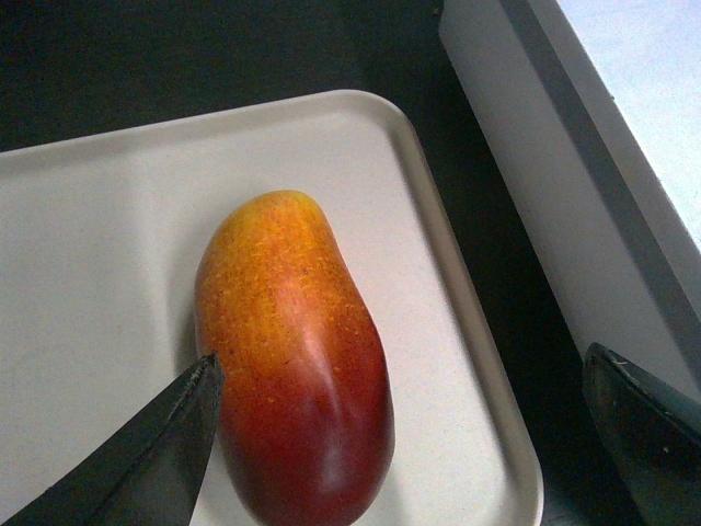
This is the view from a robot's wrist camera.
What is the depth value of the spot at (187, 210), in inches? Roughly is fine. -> Around 8 in
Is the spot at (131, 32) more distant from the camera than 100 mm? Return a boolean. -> True
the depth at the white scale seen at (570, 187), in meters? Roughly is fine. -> Around 0.15 m
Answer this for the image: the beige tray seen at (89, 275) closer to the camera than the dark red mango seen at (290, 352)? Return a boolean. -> False
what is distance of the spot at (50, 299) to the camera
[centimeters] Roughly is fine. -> Around 19 cm
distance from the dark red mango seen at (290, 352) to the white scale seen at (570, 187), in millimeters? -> Around 111 mm
